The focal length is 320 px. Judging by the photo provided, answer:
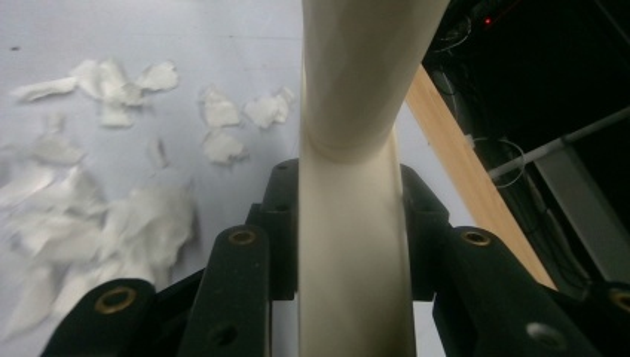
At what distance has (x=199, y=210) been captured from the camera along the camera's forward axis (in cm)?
17.2

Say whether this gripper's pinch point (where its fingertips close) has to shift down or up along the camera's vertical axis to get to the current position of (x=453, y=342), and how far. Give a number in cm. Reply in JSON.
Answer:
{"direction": "down", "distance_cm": 2.7}

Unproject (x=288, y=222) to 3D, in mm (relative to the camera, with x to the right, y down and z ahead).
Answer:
(-6, 11, 80)

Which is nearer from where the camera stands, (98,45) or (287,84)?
(98,45)

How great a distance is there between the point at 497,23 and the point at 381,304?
72.40 inches

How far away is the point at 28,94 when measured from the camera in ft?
0.513

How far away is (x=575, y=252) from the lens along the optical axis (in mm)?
1344

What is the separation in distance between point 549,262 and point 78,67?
1.915 metres

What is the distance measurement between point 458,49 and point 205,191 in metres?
1.778

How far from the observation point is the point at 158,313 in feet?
0.202

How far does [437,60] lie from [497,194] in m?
1.538

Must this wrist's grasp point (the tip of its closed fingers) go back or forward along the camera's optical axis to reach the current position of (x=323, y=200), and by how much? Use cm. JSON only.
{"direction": "back", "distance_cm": 2.6}

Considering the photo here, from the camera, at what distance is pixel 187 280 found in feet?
0.231

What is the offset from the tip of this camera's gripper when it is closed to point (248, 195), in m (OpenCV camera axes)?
(-0.047, 0.004, 0.077)

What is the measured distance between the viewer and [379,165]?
92 millimetres

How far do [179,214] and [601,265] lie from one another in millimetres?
1641

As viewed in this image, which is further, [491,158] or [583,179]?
[491,158]

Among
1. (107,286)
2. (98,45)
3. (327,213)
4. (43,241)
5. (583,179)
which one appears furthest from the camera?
(583,179)

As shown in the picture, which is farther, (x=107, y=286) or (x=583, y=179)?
(x=583, y=179)

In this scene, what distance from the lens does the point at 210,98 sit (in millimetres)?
205

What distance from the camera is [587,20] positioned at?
118.9 centimetres

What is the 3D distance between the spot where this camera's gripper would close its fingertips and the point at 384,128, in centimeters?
3.4

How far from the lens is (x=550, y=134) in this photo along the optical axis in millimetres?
1286

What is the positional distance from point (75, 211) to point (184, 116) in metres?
0.076

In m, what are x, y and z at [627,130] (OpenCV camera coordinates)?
(1.067, -0.163, 1.093)

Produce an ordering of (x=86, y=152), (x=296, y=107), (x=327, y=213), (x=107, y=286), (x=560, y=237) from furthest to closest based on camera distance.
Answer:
(x=560, y=237)
(x=296, y=107)
(x=86, y=152)
(x=327, y=213)
(x=107, y=286)

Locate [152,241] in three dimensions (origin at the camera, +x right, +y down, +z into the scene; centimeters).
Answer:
(-7.8, 3.1, 15.5)
